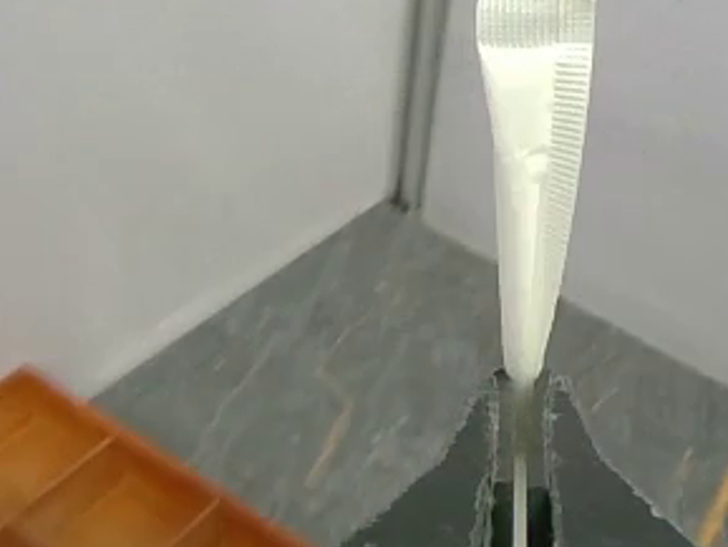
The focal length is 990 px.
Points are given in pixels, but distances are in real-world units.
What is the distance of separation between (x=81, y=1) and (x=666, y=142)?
43.1 cm

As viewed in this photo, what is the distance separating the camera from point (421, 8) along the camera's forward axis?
83.1cm

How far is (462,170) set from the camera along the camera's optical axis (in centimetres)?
90.9

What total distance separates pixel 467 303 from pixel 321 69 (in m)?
0.23

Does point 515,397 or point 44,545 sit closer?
point 515,397

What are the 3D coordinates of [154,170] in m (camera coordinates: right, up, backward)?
(-0.139, 0.070, -0.704)

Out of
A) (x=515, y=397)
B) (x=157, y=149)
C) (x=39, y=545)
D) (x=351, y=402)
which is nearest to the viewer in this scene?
(x=515, y=397)

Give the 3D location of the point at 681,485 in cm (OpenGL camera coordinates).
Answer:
(23.4, -15.7, -70.3)

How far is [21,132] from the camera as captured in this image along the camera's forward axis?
1.987 feet

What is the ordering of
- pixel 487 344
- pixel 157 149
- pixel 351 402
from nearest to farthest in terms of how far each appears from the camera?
pixel 157 149 → pixel 351 402 → pixel 487 344

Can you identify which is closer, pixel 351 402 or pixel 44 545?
pixel 44 545

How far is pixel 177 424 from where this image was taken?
72.8 cm

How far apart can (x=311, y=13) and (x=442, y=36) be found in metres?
0.15

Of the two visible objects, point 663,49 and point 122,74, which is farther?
point 663,49

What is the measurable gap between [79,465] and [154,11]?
0.926 ft

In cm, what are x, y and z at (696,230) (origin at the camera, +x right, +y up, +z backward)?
(27.0, 3.5, -77.5)

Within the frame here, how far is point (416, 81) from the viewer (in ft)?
2.87

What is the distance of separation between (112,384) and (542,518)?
0.69 meters

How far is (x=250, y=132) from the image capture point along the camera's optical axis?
0.76 meters

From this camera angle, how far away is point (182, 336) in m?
0.80

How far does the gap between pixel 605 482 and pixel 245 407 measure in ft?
2.16

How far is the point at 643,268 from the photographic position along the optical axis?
82.6 centimetres

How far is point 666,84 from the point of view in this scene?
0.73 m
